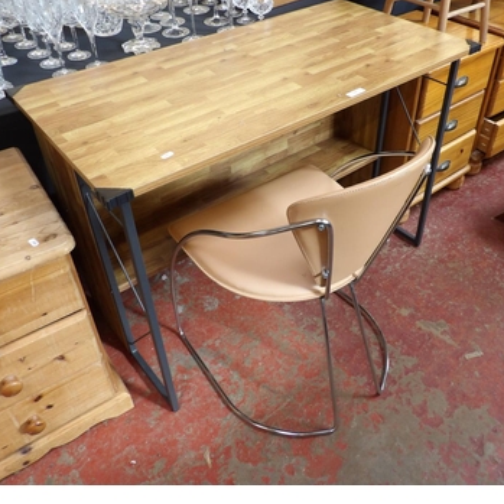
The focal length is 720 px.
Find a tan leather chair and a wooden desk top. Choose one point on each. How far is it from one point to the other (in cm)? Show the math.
Tan leather chair: at (302, 247), depth ≈ 145.7 cm
Wooden desk top: at (227, 91), depth ≈ 168.5 cm
Difference in the image plane ≈ 39.1 cm
Depth difference = 168.5 − 145.7 = 22.8 cm
Straight-line distance = √(difference in the image plane² + depth difference²) = √(39.1² + 22.8²) = 45.3 cm
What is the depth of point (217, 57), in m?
1.842
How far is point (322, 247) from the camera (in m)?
1.452
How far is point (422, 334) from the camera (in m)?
2.009
